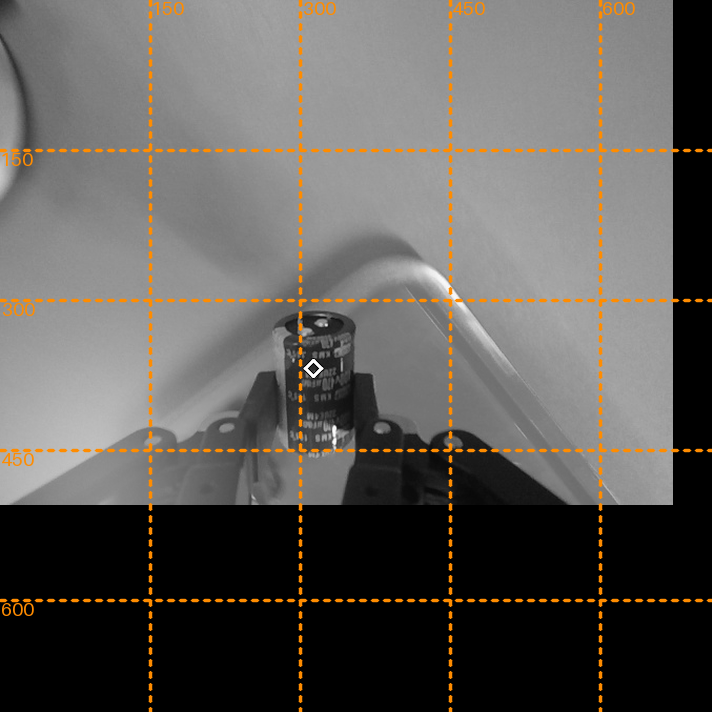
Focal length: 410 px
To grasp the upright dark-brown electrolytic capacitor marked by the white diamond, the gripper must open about 3 cm.
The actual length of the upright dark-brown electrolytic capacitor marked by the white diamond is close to 5 cm.
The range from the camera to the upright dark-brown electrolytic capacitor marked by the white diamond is 14 cm.
